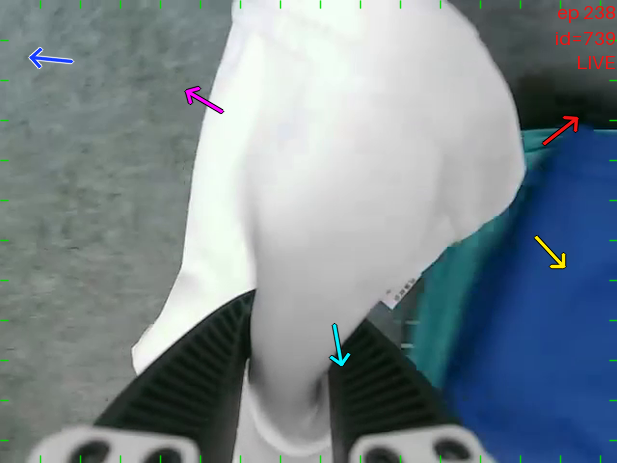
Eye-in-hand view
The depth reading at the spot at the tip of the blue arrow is 0.226 metres.
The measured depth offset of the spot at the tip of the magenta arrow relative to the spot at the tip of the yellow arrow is 0.045 metres.
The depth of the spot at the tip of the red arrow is 0.230 metres.
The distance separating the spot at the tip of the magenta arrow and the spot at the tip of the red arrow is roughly 0.205 metres.
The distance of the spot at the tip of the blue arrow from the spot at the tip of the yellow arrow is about 0.277 metres.
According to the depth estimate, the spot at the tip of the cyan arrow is 0.101 metres from the camera.
